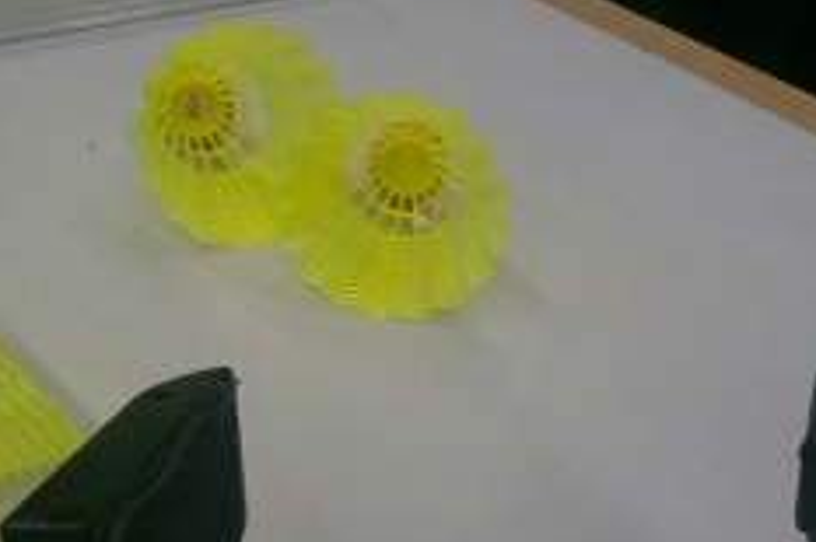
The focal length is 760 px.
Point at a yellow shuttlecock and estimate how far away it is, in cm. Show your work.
Pixel: (239, 89)
Opposite edges: (184, 226), (267, 26)
Size in the image = sqrt((267 - 184)^2 + (226 - 26)^2) = 217 px
True size: about 6.4 cm
Distance = focal length * true size / size in the image = 760 * 6.4 / 217 = 22.4 cm
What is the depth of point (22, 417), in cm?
14.4
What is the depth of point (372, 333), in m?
0.219
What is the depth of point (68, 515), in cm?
6.3
